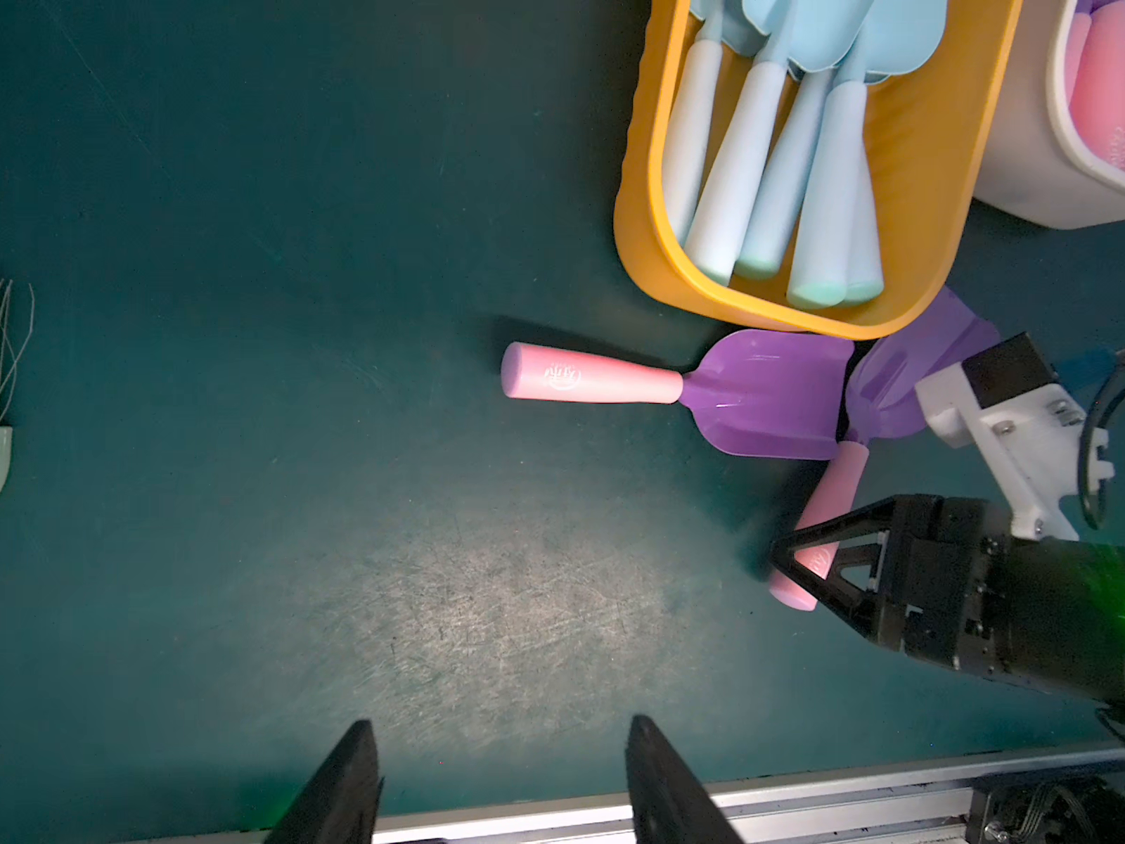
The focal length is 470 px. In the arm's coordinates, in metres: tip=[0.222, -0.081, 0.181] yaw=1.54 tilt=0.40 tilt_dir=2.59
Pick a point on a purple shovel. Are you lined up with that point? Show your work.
Purple shovel: at (761, 391)
Where the gripper would land: (442, 500)
Offset right in the picture ≈ 0.187 m
Offset up in the picture ≈ 0.055 m
Picture right, in the arm's axes = (cos(yaw), sin(yaw)) = (cos(1.54), sin(1.54)) = (0.031, 1.000)
Picture up, in the arm's axes = (-sin(yaw), cos(yaw)) = (-1.000, 0.031)
Move = offset right · picture right + offset up · picture up = 0.187 · (0.031, 1.000) + 0.055 · (-1.000, 0.031) = (-0.049, 0.189) m
Goal = tip + move = (0.222, -0.081) + (-0.049, 0.189) = (0.173, 0.108) m
Length of the move = √((-0.049)² + 0.189²) = 0.195 m
Lined up (within 0.02 m)? 0.195 ≥ 0.02, so no
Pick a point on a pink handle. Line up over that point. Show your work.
Pink handle: at (545, 373)
Where the gripper would land: (442, 500)
Offset right in the picture ≈ 0.049 m
Offset up in the picture ≈ 0.065 m
Picture right, in the arm's axes = (cos(yaw), sin(yaw)) = (cos(1.54), sin(1.54)) = (0.031, 1.000)
Picture up, in the arm's axes = (-sin(yaw), cos(yaw)) = (-1.000, 0.031)
Move = offset right · picture right + offset up · picture up = 0.049 · (0.031, 1.000) + 0.065 · (-1.000, 0.031) = (-0.063, 0.051) m
Goal = tip + move = (0.222, -0.081) + (-0.063, 0.051) = (0.159, -0.030) m
Length of the move = √((-0.063)² + 0.051²) = 0.081 m
Lined up already (within 0.02 m)? 0.081 ≥ 0.02, so no
